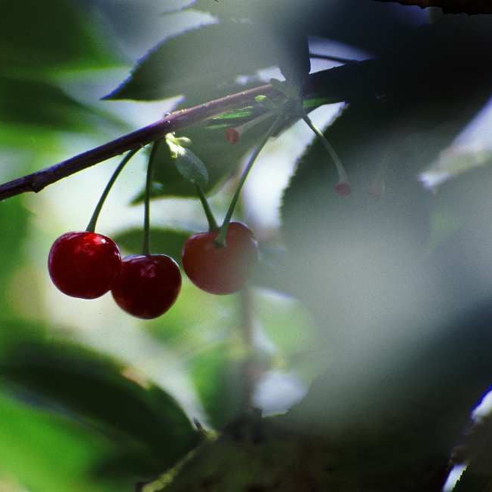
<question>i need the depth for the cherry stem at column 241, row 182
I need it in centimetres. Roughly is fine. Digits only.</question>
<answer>26</answer>
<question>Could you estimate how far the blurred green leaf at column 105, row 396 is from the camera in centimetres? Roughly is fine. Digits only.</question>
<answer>36</answer>
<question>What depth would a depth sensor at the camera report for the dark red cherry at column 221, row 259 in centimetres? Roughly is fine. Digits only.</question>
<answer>28</answer>
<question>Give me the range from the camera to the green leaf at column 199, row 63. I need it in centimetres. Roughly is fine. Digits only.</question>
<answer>29</answer>
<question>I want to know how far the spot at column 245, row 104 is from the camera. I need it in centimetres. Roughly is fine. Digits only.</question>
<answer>26</answer>
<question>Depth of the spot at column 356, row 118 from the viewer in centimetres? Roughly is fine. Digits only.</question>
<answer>27</answer>
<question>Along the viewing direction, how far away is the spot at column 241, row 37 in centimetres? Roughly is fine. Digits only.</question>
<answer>28</answer>
